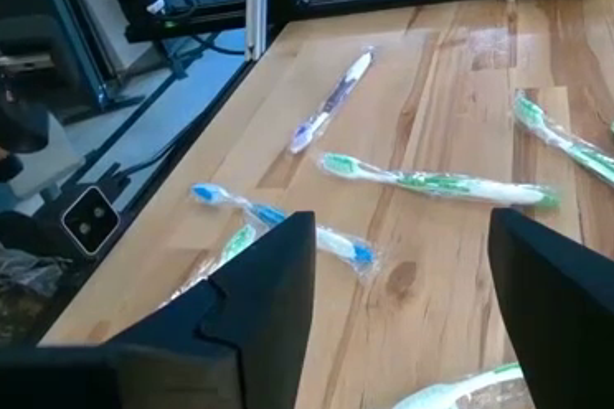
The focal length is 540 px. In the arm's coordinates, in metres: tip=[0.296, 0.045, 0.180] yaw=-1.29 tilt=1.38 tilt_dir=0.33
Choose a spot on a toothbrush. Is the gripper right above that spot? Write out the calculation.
Toothbrush: at (443, 185)
Going straight down, the gripper lands: below the picture
Offset right in the picture ≈ 0.009 m
Offset up in the picture ≈ 0.235 m
Picture right, in the arm's axes = (cos(yaw), sin(yaw)) = (cos(-1.29), sin(-1.29)) = (0.277, -0.961)
Picture up, in the arm's axes = (-sin(yaw), cos(yaw)) = (0.961, 0.277)
Move = offset right · picture right + offset up · picture up = 0.009 · (0.277, -0.961) + 0.235 · (0.961, 0.277) = (0.228, 0.056) m
New position = tip + move = (0.296, 0.045) + (0.228, 0.056) = (0.524, 0.101) m
Distance to move = √(0.228² + 0.056²) = 0.235 m
Lined up (within 0.02 m)? 0.235 ≥ 0.02, so no
